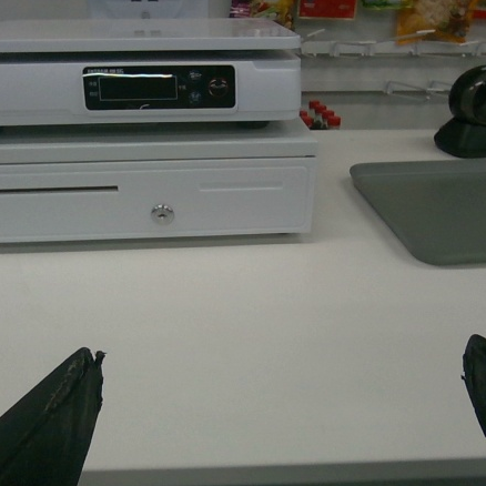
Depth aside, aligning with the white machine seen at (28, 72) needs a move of 19 cm to the left and 1 cm up.
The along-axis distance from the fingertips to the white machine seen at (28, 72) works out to 35 cm.
